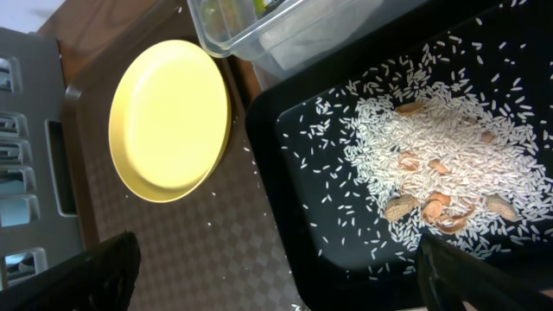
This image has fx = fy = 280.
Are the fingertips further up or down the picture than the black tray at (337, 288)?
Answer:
Up.
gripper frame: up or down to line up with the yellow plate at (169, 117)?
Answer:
Down.
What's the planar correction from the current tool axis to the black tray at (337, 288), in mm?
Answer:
53 millimeters to the right / 131 millimeters down.
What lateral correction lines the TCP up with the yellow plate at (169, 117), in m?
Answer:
0.125 meters to the left.
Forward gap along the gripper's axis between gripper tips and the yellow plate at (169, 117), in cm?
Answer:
24.7 centimeters.
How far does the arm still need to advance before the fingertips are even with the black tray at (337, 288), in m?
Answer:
0.098 meters.
